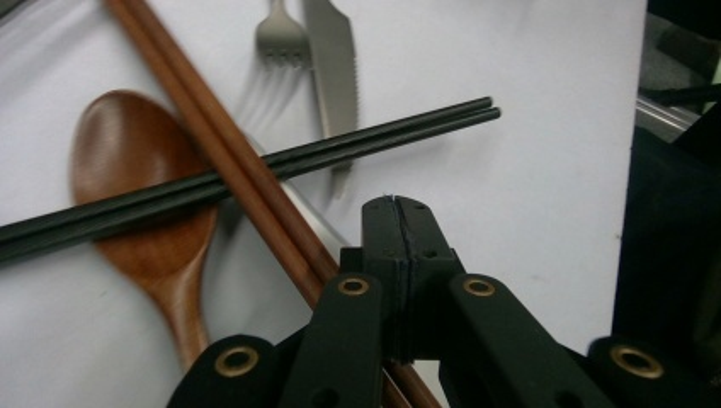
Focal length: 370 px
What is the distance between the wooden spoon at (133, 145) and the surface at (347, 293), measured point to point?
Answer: Around 0.096 m
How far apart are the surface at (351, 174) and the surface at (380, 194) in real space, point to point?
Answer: Around 0.014 m
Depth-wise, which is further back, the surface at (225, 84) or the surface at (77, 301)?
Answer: The surface at (225, 84)
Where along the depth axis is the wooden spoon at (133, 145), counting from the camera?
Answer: Around 0.122 m
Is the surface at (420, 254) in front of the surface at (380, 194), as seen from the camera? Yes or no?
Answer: Yes
